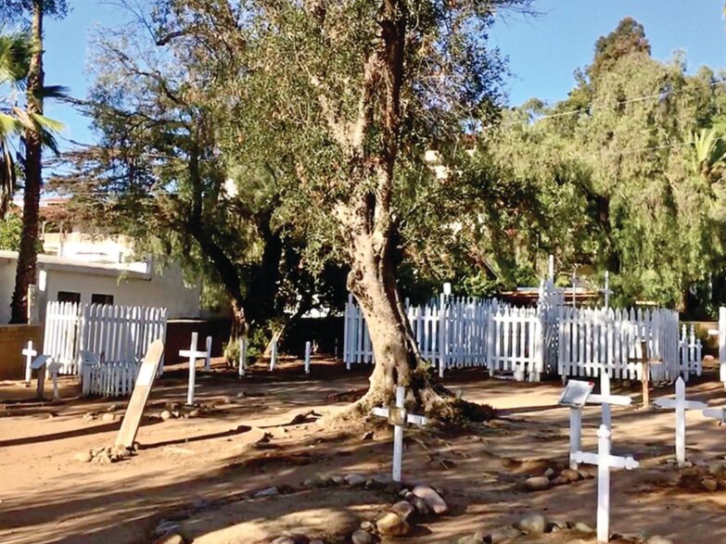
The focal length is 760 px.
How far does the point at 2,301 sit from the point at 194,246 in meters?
5.74

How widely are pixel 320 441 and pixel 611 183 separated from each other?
1878 centimetres

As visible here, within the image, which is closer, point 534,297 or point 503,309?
point 503,309

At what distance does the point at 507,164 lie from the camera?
23.2m

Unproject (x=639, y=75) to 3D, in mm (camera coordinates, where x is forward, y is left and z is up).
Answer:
(28957, -10448, 7429)

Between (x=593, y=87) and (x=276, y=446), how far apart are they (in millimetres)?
29932

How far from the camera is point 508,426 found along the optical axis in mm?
10763

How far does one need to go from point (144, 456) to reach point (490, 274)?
2116cm

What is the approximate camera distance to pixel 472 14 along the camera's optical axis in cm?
1195

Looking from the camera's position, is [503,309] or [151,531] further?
[503,309]

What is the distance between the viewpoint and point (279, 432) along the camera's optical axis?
34.3 feet

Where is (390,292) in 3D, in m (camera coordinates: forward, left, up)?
(11.48, -0.42, -0.31)

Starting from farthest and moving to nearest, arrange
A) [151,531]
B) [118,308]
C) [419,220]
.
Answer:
[118,308], [419,220], [151,531]

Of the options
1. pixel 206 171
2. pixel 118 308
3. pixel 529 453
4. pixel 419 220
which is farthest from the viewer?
pixel 206 171

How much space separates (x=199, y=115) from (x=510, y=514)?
14956 mm

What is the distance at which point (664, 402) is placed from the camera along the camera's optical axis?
8.18m

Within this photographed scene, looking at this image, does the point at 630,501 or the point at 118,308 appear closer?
the point at 630,501

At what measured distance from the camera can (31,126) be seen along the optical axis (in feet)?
57.8

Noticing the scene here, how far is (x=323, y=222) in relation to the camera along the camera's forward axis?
12492 mm

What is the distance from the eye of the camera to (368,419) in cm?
1049

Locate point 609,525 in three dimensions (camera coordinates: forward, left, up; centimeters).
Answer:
(600, -196, -202)

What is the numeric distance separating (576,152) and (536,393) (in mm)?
13209

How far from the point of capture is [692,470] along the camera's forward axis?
767cm
